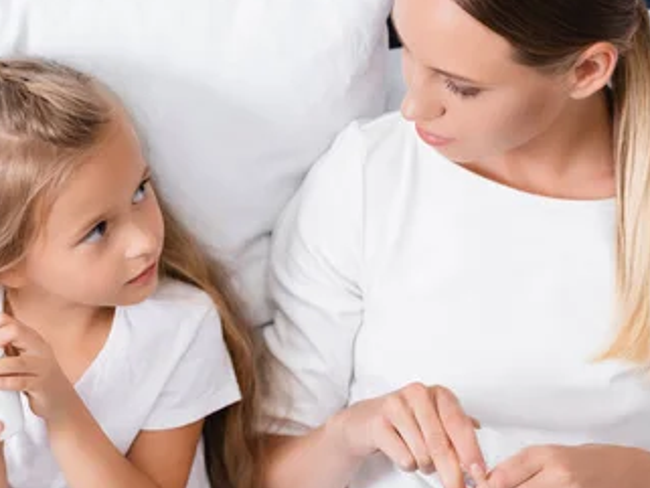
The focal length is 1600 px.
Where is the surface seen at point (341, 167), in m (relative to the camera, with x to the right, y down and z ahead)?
(0.01, -0.07, 1.42)

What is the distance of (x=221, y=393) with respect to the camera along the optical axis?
4.56ft

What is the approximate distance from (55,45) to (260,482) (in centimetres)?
43

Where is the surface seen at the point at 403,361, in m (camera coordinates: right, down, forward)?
(0.07, 0.10, 1.39)

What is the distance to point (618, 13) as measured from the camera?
4.20 feet

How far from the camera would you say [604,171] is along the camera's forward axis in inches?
55.0

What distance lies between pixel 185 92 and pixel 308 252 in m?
0.18

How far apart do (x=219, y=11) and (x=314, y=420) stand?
1.24 ft

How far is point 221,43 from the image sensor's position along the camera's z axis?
4.73 ft

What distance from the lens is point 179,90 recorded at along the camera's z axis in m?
1.43

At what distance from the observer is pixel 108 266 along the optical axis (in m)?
1.28

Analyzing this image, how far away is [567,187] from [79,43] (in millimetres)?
447

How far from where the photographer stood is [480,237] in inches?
54.4

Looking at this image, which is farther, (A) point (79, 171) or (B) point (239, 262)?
(B) point (239, 262)

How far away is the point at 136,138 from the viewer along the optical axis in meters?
1.33

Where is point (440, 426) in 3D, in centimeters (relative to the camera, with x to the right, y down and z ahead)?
(9, 14, 122)

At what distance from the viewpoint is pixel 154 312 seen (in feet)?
4.51

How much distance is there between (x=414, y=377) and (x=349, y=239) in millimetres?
133

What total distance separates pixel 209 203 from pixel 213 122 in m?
0.07
